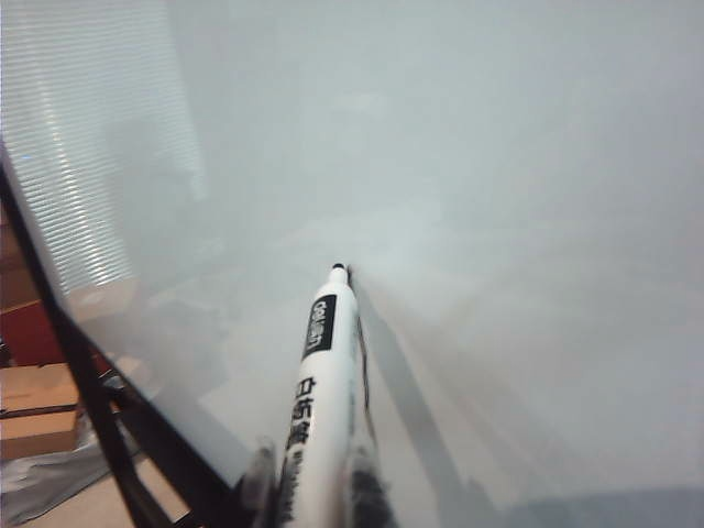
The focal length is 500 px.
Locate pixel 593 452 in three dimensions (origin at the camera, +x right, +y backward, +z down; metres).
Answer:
(0.066, -0.142, 0.054)

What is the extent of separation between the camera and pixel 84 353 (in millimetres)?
881

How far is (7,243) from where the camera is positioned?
1.420 metres

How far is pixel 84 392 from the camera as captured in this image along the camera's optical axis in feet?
3.003

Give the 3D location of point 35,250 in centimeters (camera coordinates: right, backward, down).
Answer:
(-47.7, -74.3, -1.8)

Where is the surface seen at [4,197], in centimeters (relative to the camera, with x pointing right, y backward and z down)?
(-50.5, -71.7, -9.3)

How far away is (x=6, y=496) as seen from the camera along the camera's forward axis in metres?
1.293

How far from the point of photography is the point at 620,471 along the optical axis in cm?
13.8

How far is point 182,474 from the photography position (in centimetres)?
49.6

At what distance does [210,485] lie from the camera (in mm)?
480

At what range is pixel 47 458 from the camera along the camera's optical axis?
1.355 m

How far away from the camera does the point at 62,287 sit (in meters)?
0.690
